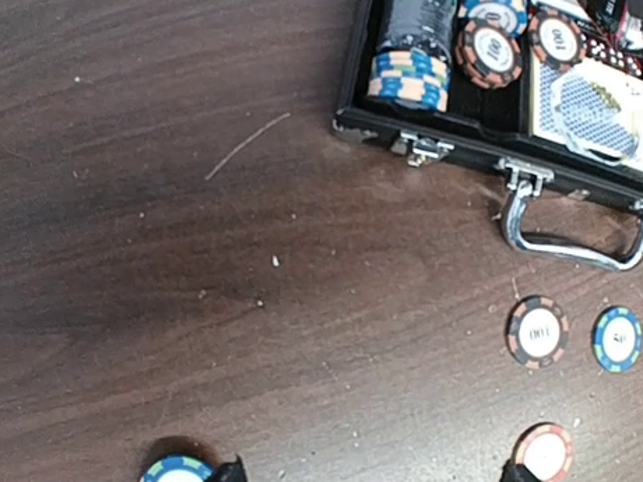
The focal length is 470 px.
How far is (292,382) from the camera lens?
22.1 centimetres

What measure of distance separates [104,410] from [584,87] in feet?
1.020

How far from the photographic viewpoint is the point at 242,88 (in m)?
0.240

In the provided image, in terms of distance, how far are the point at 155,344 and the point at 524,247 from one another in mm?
196

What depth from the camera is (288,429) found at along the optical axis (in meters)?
0.217

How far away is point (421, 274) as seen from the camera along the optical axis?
236 millimetres

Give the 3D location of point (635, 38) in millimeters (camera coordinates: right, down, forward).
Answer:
(210, -140, 249)

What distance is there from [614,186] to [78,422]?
309 mm

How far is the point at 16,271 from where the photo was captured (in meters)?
0.212

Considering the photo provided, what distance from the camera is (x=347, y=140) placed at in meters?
0.243

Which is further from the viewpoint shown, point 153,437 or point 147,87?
point 147,87

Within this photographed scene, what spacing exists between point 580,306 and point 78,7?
0.350 meters

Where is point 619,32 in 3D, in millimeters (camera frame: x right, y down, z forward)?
(188, -135, 238)

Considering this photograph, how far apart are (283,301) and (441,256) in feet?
0.276

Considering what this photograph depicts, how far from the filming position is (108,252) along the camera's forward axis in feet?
0.722

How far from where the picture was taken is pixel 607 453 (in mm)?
232

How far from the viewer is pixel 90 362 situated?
211mm

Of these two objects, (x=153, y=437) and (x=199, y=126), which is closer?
(x=153, y=437)

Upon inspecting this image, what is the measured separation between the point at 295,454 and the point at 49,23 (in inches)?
11.07

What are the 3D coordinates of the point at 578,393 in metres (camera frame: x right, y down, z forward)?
(0.148, 0.090, 0.236)
